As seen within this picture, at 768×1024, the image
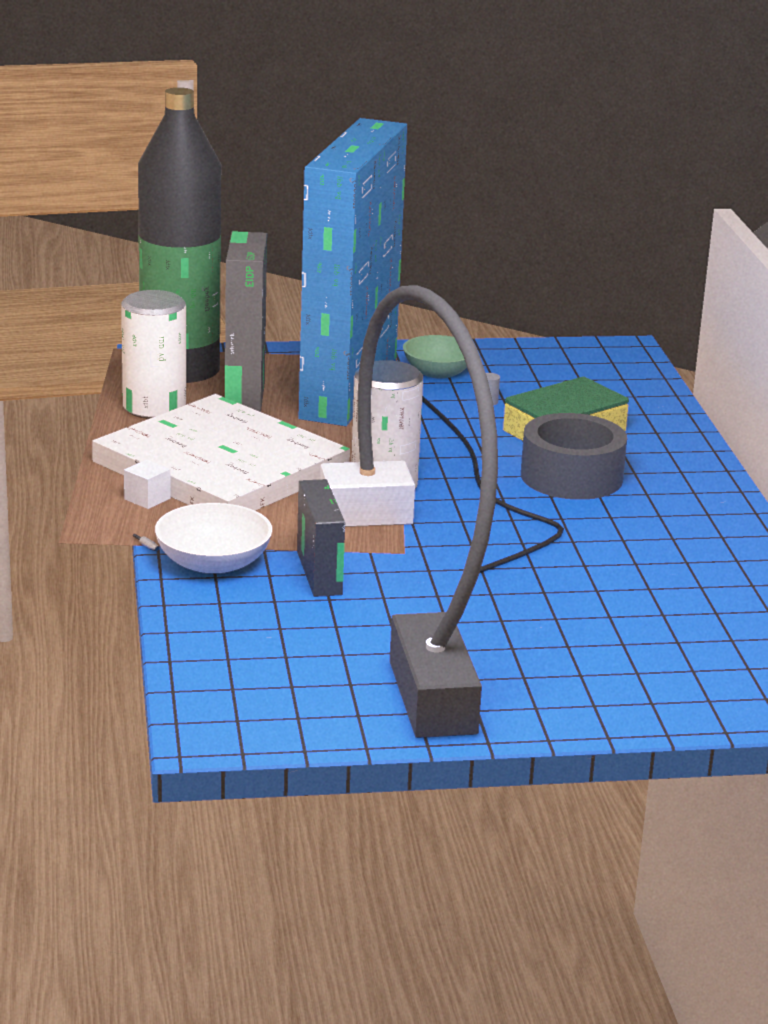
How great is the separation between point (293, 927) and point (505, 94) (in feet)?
7.738

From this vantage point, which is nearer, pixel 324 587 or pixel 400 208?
pixel 324 587

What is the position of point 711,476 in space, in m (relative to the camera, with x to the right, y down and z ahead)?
(0.332, -0.036, 2.134)

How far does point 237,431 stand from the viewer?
6.976 ft

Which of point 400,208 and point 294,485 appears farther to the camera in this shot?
point 400,208

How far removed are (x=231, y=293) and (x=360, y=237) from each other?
144 millimetres

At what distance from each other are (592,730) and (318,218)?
2.218 ft

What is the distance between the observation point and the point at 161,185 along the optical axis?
2198 millimetres

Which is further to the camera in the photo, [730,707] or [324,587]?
[324,587]

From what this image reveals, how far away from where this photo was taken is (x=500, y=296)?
4.817 metres

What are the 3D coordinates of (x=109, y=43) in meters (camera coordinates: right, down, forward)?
(-0.662, -1.130, 5.083)

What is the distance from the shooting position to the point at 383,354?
7.582 ft

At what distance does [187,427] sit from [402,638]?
0.504 meters

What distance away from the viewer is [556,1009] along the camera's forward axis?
2.689 m

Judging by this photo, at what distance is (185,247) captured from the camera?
222.6 centimetres

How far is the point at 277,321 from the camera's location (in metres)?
4.820

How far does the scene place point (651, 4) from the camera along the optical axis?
14.371 ft
